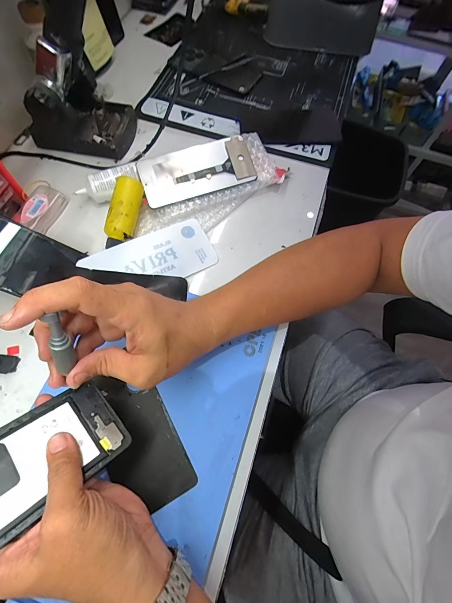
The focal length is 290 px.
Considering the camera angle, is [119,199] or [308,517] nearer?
[119,199]

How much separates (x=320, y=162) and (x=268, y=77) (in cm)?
24.3

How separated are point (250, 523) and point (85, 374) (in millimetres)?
357

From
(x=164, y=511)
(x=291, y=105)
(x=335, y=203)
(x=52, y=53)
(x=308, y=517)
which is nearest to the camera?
(x=164, y=511)

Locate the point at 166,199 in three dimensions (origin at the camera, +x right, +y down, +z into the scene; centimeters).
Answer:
(-8.2, -14.2, 40.4)

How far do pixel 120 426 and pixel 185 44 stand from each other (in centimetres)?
72.2

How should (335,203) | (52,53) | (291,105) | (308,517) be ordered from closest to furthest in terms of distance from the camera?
(52,53), (308,517), (291,105), (335,203)

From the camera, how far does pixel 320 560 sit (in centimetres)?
38.3

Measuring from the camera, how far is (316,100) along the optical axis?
0.53 meters

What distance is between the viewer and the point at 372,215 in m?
0.90

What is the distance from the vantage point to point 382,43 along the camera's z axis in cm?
101.5

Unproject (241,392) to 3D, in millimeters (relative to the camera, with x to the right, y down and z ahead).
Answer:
(17, 100, 320)

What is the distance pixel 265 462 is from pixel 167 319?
408 millimetres

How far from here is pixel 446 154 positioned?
4.048ft

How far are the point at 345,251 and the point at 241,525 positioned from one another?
412 mm

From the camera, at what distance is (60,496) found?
18.9 centimetres

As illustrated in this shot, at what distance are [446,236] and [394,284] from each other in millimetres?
76

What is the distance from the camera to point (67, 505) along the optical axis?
0.605 ft

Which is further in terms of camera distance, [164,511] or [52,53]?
[52,53]

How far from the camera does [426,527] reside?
0.865 feet

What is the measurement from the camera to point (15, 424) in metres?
0.24

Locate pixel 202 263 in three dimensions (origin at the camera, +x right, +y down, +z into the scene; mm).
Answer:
(-31, -50, 384)

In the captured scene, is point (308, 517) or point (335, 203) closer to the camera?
point (308, 517)
